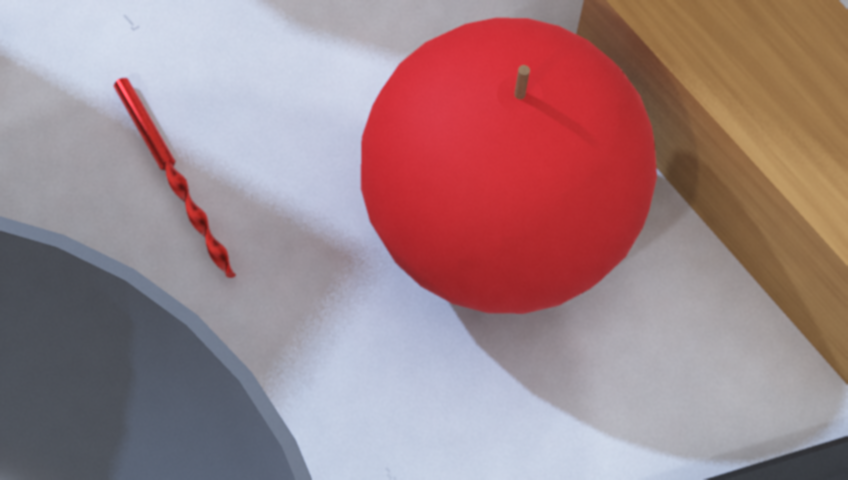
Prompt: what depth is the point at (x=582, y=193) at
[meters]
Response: The point at (x=582, y=193) has a depth from the camera of 0.357 m.

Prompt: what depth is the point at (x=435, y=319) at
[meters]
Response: The point at (x=435, y=319) has a depth from the camera of 0.405 m.

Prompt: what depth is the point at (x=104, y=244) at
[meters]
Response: The point at (x=104, y=244) has a depth from the camera of 0.411 m.

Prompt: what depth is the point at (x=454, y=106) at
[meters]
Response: The point at (x=454, y=106) has a depth from the camera of 0.359 m.

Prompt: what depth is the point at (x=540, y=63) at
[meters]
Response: The point at (x=540, y=63) has a depth from the camera of 0.364 m.

